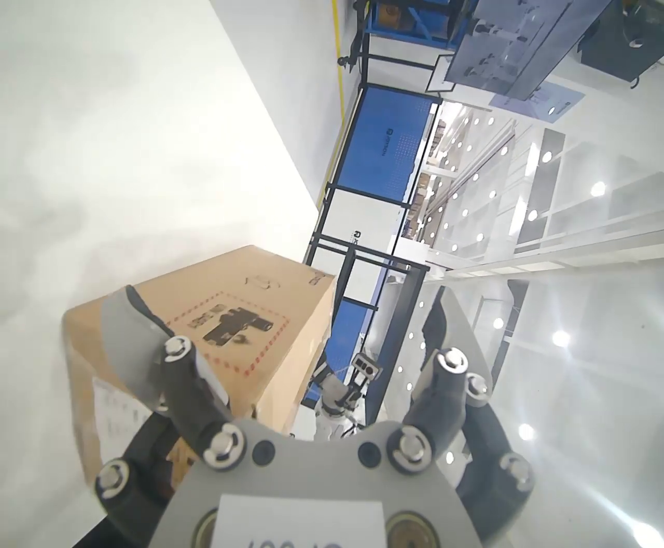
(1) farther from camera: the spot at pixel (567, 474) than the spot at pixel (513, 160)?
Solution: No.
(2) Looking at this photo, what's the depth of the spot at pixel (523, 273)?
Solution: 525 centimeters.
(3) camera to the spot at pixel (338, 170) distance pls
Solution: 329 centimeters.
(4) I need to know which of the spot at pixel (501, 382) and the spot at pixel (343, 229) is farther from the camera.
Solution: The spot at pixel (501, 382).
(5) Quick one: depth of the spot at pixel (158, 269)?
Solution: 24 centimeters.
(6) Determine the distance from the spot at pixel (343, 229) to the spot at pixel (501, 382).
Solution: 501 centimeters.
